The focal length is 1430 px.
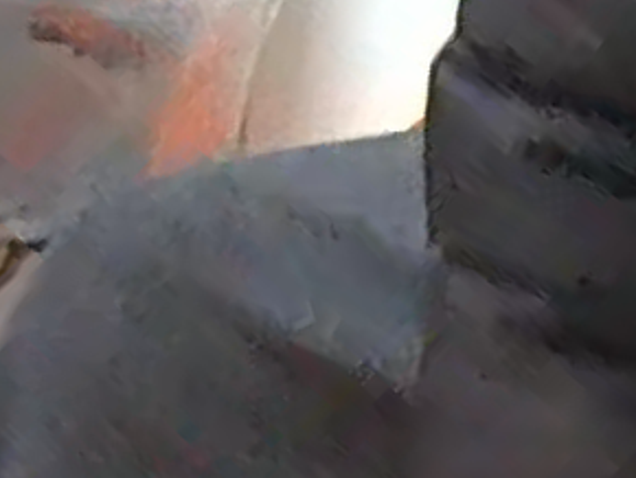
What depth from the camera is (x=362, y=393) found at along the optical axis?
16.66 inches

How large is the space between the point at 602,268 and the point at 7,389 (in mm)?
246

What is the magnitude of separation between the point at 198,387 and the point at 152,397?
1.7cm

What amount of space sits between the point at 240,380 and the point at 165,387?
25 millimetres

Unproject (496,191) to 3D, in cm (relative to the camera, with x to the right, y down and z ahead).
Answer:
(3.5, -0.9, 28.7)

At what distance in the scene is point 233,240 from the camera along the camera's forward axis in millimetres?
428

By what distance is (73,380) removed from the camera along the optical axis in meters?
0.45

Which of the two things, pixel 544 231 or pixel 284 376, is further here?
pixel 284 376

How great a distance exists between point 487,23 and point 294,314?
5.82 inches

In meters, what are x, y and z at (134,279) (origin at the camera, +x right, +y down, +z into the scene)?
(-0.056, 0.013, 0.439)

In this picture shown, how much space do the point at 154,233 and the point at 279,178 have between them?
4.2cm

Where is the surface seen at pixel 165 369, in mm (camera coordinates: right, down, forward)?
(-46, 40, 435)

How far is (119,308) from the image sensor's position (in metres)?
0.44

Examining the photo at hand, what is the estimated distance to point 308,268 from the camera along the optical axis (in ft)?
1.39

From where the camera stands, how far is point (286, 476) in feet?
1.41

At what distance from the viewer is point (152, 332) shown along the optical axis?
437 millimetres

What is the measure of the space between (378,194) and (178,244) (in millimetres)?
62

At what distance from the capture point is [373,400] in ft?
1.39

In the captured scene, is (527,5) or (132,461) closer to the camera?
(527,5)

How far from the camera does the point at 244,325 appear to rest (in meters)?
0.43

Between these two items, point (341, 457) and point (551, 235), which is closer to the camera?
point (551, 235)
